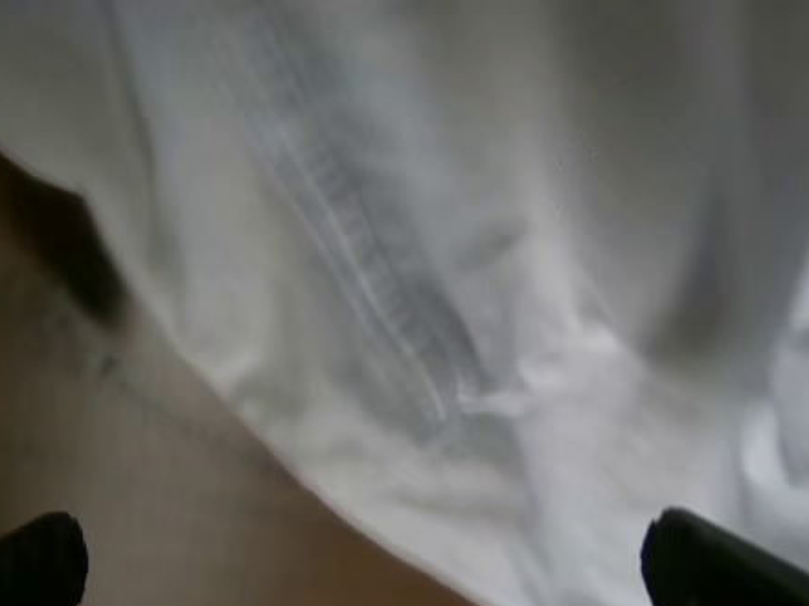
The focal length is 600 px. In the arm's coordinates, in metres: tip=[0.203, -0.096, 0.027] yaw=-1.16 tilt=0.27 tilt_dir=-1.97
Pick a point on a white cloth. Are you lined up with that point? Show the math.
White cloth: pixel (528, 237)
Spot straight below the gripper: (328, 380)
Gap right in the picture: about 0.040 m
Gap up in the picture: about 0.031 m
Picture right, in the arm's axes = (cos(yaw), sin(yaw)) = (cos(-1.16), sin(-1.16)) = (0.399, -0.917)
Picture up, in the arm's axes = (-sin(yaw), cos(yaw)) = (0.917, 0.399)
Move = gap right * picture right + gap up * picture up = 0.040 * (0.399, -0.917) + 0.031 * (0.917, 0.399) = (0.044, -0.024) m
Target = tip + move = (0.203, -0.096) + (0.044, -0.024) = (0.247, -0.120) m
Length of the move = sqrt(0.044^2 + (-0.024)^2) = 0.050 m
Lined up (within 0.02 m)? 0.050 >= 0.02, so no
